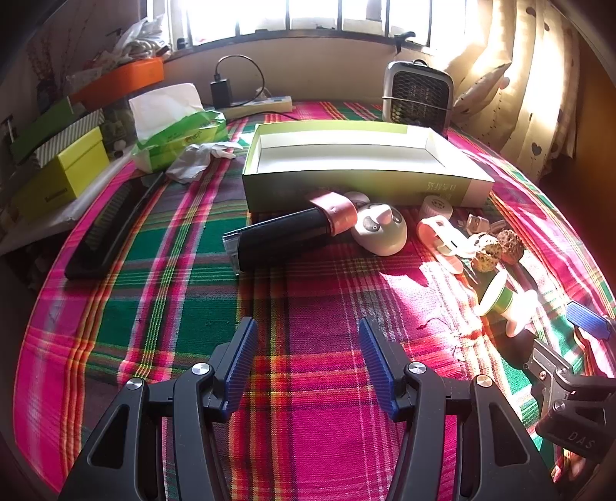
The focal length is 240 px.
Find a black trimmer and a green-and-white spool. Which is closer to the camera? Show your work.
Black trimmer: at (285, 235), depth ≈ 14.0 cm
Green-and-white spool: at (504, 301), depth ≈ 10.4 cm
Compare the depths: 10.4 < 14.0
Answer: green-and-white spool
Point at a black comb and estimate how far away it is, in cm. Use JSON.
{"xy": [112, 227], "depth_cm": 17.4}
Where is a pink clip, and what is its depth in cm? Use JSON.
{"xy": [439, 235], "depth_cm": 14.8}
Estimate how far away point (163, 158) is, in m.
0.243
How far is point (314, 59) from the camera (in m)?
0.467
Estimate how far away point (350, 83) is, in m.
0.520
